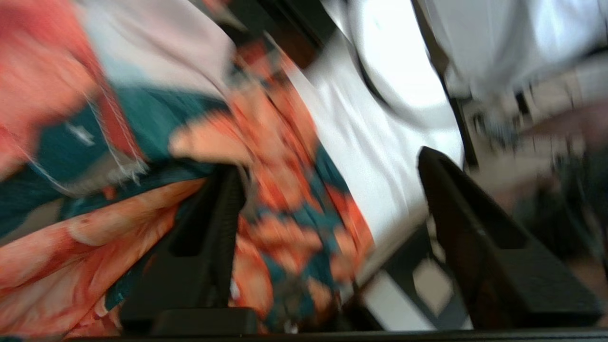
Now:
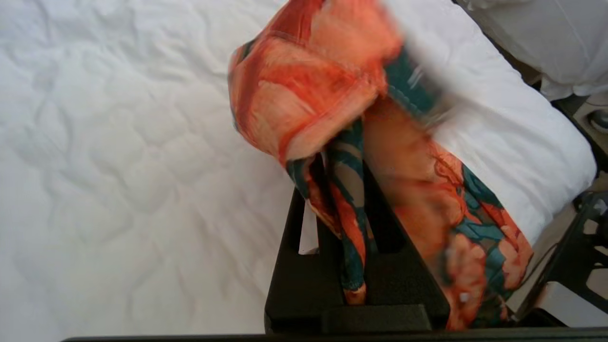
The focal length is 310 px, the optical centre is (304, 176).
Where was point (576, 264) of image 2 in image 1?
[410, 260]
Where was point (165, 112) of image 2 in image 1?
out of view
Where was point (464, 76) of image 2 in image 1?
[365, 31]
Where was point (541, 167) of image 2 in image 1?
[411, 157]
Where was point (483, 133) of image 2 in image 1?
[365, 105]
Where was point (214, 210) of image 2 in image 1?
out of view
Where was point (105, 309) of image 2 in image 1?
out of view
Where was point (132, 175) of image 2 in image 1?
out of view
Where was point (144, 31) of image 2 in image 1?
out of view
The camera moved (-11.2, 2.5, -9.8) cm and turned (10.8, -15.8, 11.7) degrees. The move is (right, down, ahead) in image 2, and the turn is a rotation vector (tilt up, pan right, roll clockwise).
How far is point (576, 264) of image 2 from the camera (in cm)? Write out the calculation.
In image 1: (410, 260)
Lens distortion: small
With the camera's turn undone = (410, 260) rotated by (-10.8, 15.8, -11.7) degrees = (558, 307)
Disparity in y = 307 − 264 = 43 px
Pixels from centre = 307 − 176 = 131 px
Depth = (focal length × move down − pixels from centre × move ahead) / disparity = (310 × 2.5 − 131 × (-9.8)) / 43 = (775 − (-1283.8)) / 43 = 2058.8 / 43 = 47.9 cm
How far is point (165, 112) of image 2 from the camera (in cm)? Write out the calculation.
In image 1: out of view, so can't triangulate
Estimated depth ≈ 42.6 cm
